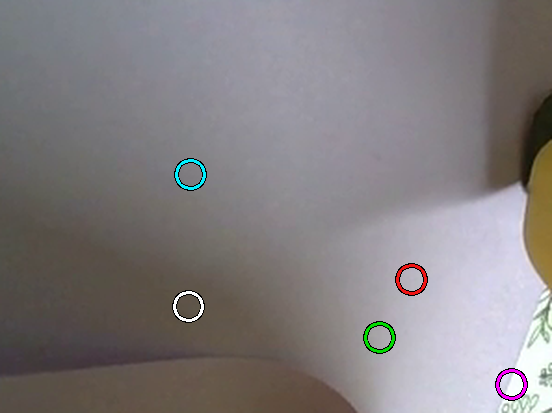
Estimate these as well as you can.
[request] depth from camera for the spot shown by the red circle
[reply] About 8.4cm.
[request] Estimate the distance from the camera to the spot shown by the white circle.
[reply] About 6.8cm.
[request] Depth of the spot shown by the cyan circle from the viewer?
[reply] About 6.4cm.
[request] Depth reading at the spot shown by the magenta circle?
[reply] About 10.4cm.
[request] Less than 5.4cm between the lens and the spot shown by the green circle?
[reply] No.
